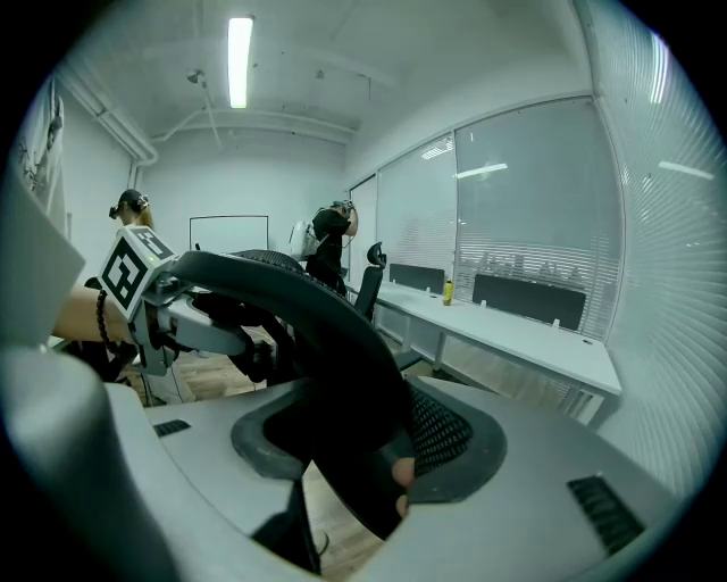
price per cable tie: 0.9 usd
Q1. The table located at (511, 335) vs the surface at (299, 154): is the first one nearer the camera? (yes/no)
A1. Yes

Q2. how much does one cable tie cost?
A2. 0.9 usd

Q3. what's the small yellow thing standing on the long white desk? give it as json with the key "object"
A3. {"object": "bottle"}

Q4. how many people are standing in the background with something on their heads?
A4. there are two people standing in the background.

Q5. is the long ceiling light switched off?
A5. no, the ceiling light is on.

